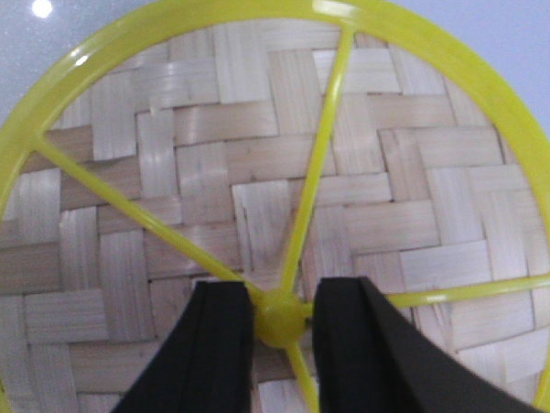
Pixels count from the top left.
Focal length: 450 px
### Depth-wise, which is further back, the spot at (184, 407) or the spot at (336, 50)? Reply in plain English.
The spot at (336, 50), I'd say.

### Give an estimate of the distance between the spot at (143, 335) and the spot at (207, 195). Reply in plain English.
About 4.7 cm.

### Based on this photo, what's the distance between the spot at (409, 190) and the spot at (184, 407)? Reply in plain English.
Around 10.0 cm, point to point.

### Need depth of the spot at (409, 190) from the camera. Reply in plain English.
It's 14.5 cm away.

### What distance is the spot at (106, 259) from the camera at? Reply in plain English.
About 14.1 cm from the camera.

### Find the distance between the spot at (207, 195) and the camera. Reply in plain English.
14.0 cm, roughly.

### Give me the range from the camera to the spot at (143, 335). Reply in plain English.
I'd estimate 13.9 cm.

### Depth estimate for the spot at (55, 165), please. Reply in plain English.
Roughly 14.7 cm.

